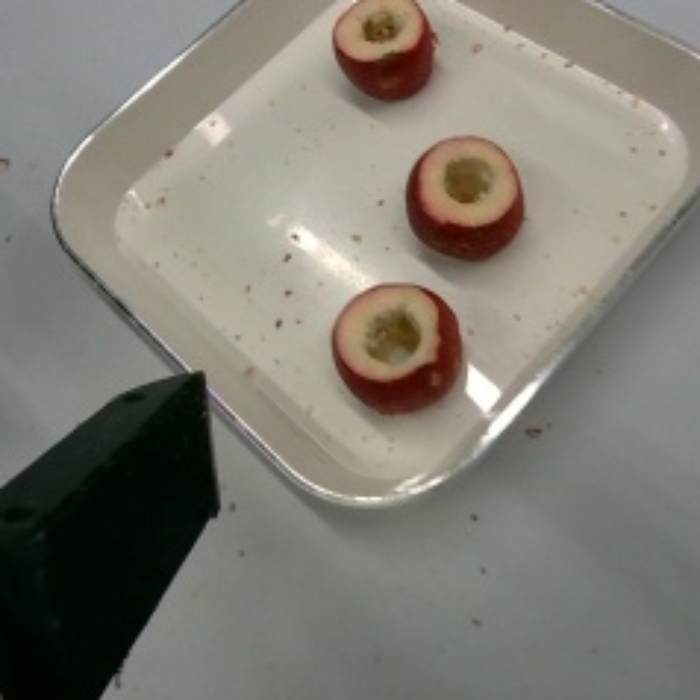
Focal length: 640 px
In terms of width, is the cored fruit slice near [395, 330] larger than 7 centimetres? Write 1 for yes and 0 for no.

0

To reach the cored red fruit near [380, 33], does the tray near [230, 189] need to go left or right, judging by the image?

Right.

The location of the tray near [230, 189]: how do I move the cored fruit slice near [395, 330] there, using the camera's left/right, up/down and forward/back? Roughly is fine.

Left 5 centimetres; up 4 centimetres; forward 4 centimetres.

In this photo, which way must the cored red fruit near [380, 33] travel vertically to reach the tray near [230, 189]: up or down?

Down.

